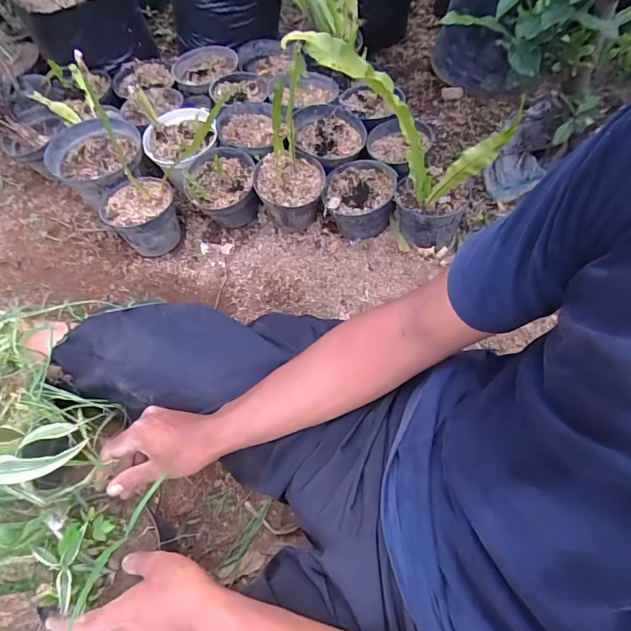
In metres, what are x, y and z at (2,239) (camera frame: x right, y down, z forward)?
(-0.687, -0.167, 0.907)

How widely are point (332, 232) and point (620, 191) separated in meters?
0.623

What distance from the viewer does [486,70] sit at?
1.028 metres

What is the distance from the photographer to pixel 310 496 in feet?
1.460

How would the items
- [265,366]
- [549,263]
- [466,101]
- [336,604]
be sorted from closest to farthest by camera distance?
[549,263] < [336,604] < [265,366] < [466,101]

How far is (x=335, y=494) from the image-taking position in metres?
0.427

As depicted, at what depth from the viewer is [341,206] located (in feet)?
2.506

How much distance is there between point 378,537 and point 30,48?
1.404 m

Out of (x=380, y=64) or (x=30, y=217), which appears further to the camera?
(x=380, y=64)

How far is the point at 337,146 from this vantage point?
2.743 ft

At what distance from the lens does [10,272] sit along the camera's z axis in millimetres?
845

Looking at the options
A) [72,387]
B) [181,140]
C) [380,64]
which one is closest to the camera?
[72,387]

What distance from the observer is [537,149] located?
0.790 metres

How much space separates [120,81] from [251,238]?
0.576 metres

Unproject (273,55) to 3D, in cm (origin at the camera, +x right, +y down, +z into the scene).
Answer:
(-11.0, -68.5, 108.7)

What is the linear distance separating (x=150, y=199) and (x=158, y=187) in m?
0.033

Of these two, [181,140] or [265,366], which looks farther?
[181,140]

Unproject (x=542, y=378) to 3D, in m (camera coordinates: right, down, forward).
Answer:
(0.163, 0.045, 0.297)

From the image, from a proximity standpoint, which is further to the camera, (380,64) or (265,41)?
(380,64)

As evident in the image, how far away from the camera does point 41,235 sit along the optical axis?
0.895 m

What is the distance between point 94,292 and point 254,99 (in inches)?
22.19

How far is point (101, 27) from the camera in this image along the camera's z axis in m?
0.975

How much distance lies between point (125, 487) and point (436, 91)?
1.172 meters
